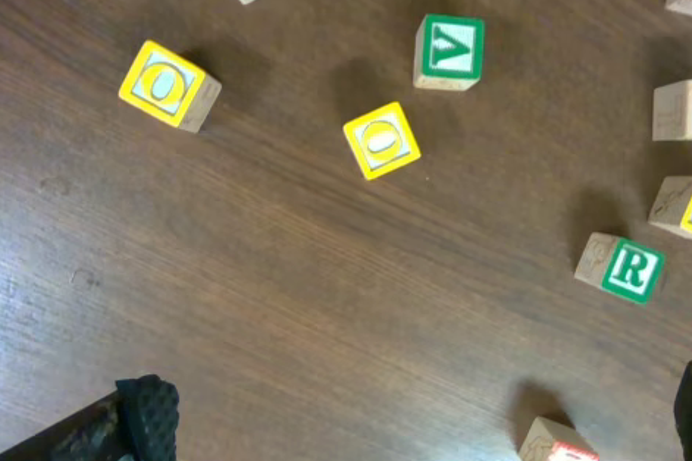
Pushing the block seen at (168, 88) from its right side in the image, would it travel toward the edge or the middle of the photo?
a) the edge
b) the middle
a)
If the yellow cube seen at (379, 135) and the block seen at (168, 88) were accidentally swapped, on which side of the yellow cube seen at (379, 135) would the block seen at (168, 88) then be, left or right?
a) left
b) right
b)
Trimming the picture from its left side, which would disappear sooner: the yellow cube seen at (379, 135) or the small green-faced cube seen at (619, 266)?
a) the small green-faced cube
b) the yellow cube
b)
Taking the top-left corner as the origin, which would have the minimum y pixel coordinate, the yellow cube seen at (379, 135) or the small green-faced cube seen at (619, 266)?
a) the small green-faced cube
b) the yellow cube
b)
